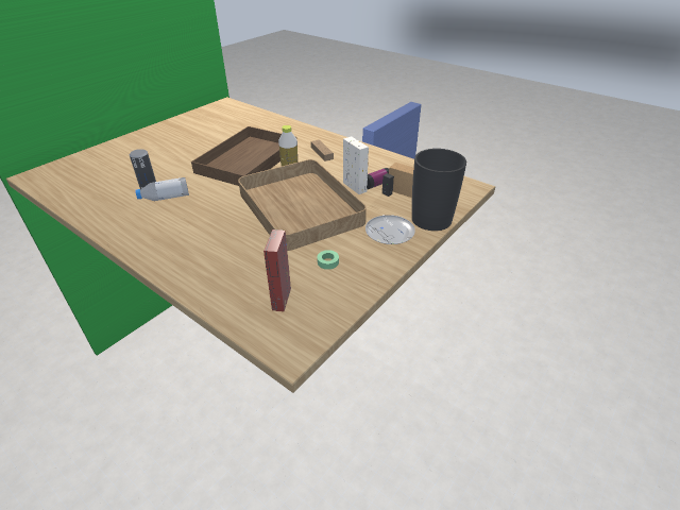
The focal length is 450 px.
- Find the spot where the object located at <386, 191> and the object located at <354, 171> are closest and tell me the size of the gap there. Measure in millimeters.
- around 48 millimeters
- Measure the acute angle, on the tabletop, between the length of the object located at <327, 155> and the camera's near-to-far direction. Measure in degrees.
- around 26°
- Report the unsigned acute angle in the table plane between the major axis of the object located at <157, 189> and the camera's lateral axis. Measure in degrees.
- around 19°
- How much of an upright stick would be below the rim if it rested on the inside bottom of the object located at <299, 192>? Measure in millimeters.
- around 49 millimeters
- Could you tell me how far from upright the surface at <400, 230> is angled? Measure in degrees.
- around 90°
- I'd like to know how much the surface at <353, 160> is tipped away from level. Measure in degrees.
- around 90°
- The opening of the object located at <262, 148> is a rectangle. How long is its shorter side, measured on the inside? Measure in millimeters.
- around 210 millimeters
